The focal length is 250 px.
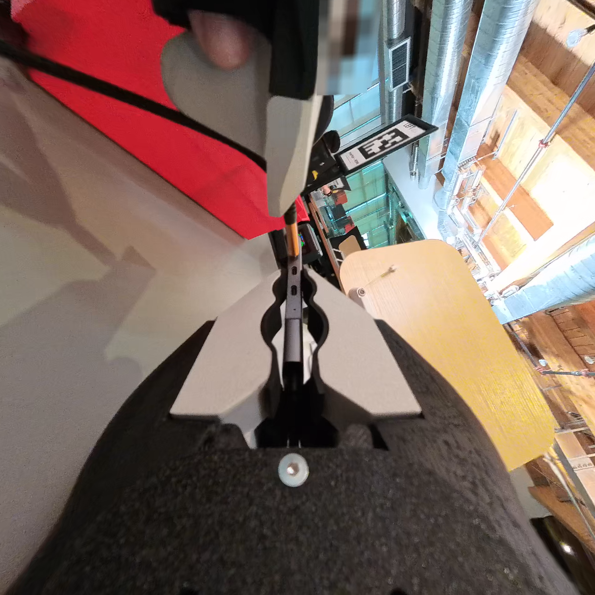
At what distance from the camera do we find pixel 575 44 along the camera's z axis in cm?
232.1

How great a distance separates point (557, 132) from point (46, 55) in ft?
12.967

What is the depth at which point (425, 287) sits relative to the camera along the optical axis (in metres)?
0.401

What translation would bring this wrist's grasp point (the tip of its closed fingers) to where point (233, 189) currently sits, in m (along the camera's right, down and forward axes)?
(-0.071, -0.105, 0.128)

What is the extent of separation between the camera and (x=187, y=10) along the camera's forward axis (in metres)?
0.077

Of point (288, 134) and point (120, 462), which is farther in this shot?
point (288, 134)

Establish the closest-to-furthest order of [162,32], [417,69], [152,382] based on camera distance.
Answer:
1. [152,382]
2. [162,32]
3. [417,69]

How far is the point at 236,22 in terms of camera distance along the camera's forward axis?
7.6 centimetres

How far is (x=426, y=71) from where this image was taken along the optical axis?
3.419m

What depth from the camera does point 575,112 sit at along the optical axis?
8.189 ft

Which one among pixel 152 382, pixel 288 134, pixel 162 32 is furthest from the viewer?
pixel 162 32

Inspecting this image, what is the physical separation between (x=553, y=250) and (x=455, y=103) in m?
2.845

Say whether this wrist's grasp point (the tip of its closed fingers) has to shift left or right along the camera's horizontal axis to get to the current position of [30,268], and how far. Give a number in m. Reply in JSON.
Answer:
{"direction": "left", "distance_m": 0.124}

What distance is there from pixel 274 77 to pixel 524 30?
3846mm

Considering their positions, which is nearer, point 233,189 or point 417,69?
point 233,189

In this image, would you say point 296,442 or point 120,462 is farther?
point 296,442

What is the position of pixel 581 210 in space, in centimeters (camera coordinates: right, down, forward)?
(260.7, -79.8, 229.2)

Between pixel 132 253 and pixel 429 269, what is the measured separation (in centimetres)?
41.4

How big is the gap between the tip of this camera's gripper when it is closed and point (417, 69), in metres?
6.328

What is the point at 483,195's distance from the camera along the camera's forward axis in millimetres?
4560

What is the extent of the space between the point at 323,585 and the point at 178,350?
6.8 cm

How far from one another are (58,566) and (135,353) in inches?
4.81

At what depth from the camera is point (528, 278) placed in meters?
3.687

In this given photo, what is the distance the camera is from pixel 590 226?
2329mm

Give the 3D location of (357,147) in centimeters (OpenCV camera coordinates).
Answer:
(23.6, -59.1, 98.3)

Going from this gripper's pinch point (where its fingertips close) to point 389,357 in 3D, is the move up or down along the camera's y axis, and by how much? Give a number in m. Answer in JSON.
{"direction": "down", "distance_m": 0.034}

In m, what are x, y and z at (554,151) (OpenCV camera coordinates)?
(3.040, -1.730, 2.956)
